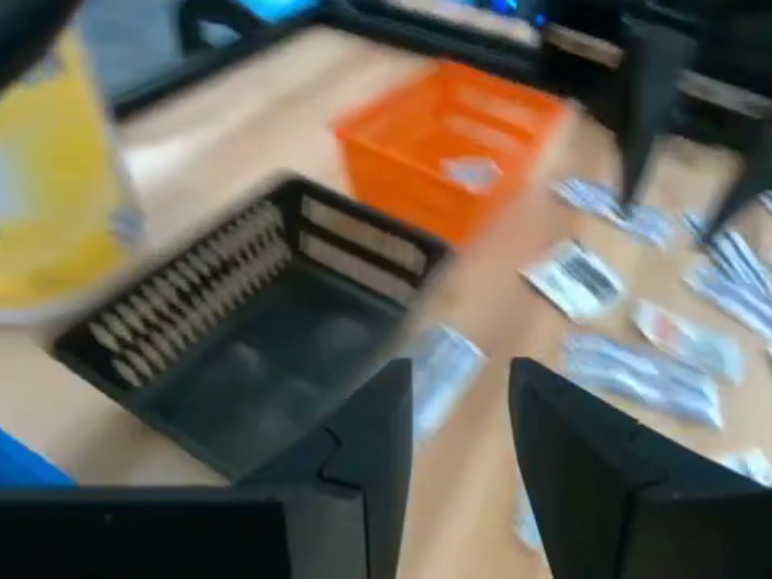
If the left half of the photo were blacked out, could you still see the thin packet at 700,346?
yes
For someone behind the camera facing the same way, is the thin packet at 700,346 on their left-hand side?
no
